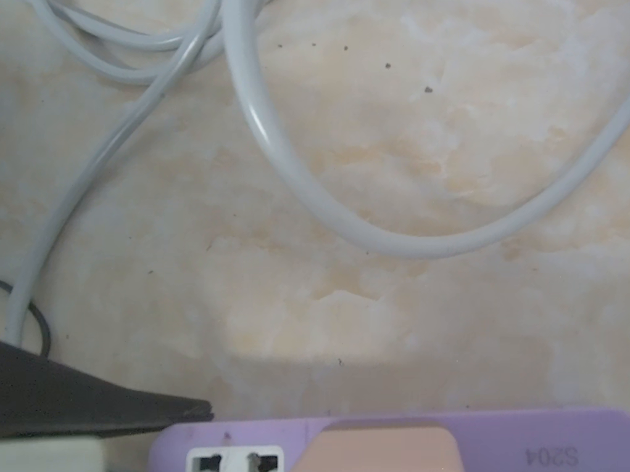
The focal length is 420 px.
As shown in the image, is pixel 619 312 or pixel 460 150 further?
pixel 460 150

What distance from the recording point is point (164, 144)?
212mm

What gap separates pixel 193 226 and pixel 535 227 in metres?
0.15

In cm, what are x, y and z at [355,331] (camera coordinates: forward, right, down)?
(16.3, 1.7, 3.6)

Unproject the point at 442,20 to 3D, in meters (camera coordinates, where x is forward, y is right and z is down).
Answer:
(0.189, 0.059, -0.091)

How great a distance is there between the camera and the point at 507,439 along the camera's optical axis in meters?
0.10

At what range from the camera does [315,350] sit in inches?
6.51

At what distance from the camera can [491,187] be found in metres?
0.16

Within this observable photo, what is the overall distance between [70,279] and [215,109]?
98 millimetres

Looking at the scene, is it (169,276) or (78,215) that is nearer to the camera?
(169,276)

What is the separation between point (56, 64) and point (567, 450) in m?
0.28

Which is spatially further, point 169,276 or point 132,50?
point 132,50

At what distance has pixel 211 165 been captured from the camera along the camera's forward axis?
0.662 feet

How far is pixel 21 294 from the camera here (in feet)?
0.67

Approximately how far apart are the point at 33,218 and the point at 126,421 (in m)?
0.13

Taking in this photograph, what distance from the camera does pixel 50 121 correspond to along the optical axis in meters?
0.23

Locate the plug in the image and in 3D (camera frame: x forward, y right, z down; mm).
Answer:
[385,468], at (79, 14, 44)

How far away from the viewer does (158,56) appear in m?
0.23
